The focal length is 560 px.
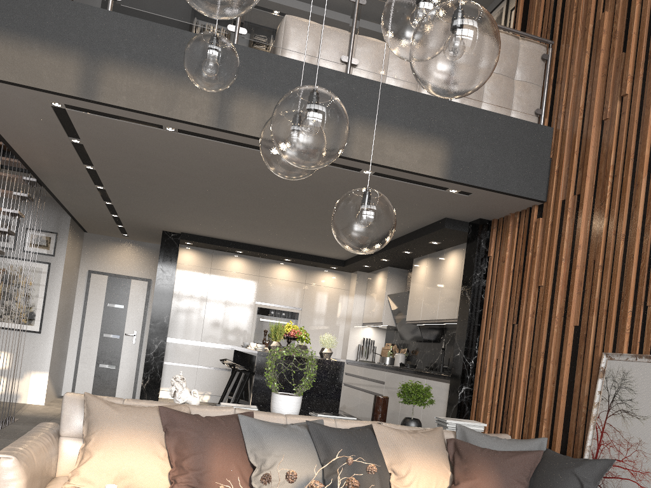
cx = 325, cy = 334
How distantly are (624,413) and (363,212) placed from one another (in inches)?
93.4

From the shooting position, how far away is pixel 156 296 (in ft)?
25.9

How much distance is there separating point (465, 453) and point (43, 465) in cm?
237

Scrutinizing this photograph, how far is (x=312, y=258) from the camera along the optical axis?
8.36 meters

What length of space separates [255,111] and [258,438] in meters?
2.25

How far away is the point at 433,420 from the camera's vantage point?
18.4 ft

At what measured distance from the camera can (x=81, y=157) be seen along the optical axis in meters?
4.88

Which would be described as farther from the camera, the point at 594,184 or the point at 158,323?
the point at 158,323

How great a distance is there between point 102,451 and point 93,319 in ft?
21.9

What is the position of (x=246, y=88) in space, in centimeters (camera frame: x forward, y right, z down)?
(383, -54, -169)

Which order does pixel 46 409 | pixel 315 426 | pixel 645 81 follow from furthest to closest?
pixel 46 409, pixel 645 81, pixel 315 426

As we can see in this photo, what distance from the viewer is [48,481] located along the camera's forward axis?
9.46 feet

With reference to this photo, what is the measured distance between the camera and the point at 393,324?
795cm

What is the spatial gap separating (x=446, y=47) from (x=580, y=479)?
8.33 feet

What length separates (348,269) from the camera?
28.6 feet

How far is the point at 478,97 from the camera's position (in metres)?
4.38

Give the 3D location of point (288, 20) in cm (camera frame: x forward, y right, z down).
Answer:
(398, -27, -225)

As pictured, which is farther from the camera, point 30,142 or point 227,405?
point 30,142

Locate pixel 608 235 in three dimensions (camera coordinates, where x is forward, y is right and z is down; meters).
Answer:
(3.73, 1.90, -0.67)

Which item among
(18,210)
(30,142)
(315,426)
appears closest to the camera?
(315,426)

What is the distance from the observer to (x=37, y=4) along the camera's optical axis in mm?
3489

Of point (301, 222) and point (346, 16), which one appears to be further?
point (301, 222)

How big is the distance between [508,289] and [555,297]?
67cm
